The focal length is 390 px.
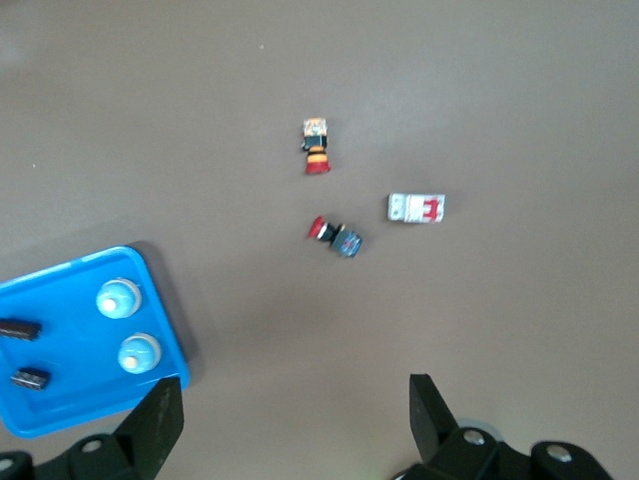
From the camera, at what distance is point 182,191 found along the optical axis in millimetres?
613

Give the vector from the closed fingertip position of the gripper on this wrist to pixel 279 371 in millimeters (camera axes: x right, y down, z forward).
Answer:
(-62, 163, 497)

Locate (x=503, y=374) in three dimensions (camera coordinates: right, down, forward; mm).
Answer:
(311, 227, 655)

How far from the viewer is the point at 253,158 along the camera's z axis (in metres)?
0.603

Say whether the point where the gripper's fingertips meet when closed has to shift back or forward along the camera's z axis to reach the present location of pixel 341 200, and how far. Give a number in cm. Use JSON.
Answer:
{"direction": "forward", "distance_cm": 44.7}

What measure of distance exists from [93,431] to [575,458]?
2.668 feet

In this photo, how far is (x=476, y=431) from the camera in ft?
0.348

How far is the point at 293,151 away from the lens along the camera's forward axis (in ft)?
1.970

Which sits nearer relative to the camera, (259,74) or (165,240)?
(259,74)

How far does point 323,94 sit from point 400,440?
1.962 ft

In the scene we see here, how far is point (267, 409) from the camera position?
673 mm

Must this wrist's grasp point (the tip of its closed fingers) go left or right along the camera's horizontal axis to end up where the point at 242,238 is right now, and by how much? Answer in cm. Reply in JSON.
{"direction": "left", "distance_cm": 11.8}

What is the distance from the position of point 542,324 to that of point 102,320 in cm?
74.0

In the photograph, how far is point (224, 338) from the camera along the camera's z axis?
653mm

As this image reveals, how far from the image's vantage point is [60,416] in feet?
2.166

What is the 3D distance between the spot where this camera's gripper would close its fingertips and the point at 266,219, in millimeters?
471

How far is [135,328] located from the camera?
0.651m

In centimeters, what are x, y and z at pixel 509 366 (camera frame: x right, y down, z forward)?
(32.0, 21.2, 65.3)

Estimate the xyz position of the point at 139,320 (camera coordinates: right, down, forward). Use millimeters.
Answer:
(-308, 133, 648)

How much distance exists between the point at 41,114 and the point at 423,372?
74.5 cm

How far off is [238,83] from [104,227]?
31.6cm

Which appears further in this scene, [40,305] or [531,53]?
[40,305]

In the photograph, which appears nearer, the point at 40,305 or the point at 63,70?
the point at 63,70

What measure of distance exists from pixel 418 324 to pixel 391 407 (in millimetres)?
157

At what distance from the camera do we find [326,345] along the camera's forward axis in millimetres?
652
